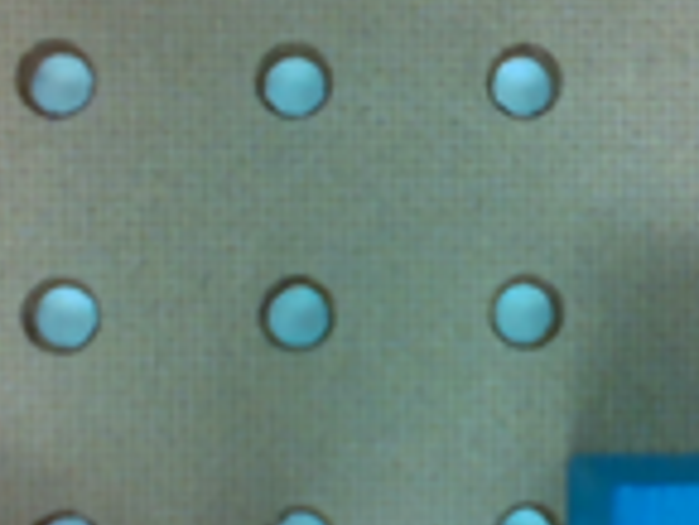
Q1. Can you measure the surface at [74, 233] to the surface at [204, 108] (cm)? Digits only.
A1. 1.9

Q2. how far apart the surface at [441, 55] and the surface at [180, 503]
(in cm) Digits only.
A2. 5.6

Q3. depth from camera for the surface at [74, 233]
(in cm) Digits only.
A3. 15.8

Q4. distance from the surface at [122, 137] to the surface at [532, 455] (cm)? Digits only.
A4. 5.6

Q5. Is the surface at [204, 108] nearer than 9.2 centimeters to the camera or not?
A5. no

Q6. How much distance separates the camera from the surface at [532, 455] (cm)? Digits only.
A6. 15.9

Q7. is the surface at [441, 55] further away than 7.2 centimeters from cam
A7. yes

